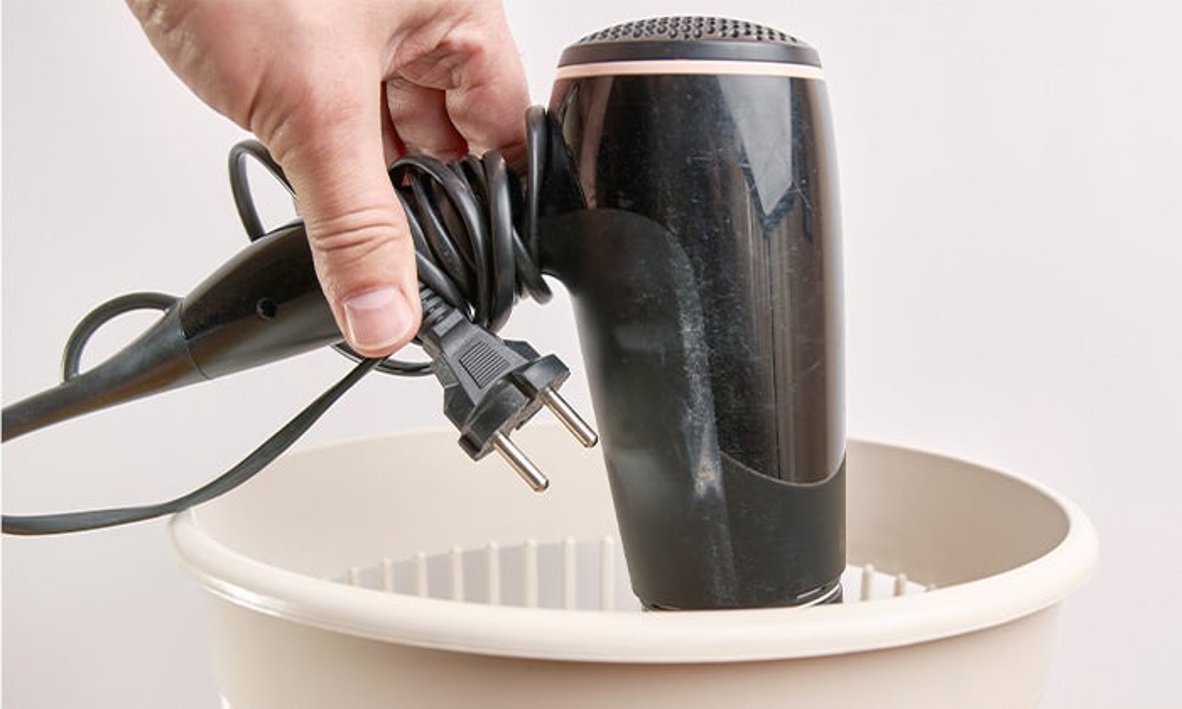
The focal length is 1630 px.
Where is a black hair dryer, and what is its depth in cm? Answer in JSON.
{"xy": [704, 301], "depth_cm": 49.4}
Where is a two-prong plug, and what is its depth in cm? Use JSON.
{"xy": [493, 385], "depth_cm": 46.4}
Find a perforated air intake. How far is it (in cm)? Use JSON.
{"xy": [688, 41], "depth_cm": 48.4}
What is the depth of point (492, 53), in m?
0.607
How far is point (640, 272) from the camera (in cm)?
49.7
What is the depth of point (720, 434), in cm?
50.3
